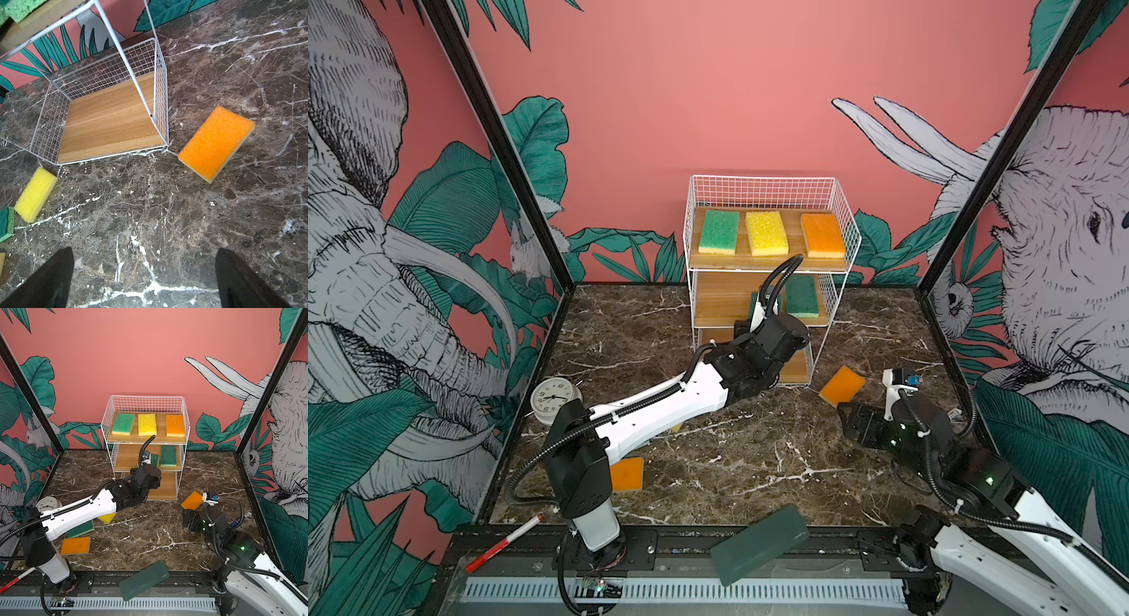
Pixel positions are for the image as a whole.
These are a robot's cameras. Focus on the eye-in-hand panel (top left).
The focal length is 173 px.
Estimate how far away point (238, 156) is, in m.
0.289
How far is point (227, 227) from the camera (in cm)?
26.0
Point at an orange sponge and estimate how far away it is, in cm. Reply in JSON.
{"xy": [217, 143], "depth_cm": 29.1}
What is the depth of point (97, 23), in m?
0.542
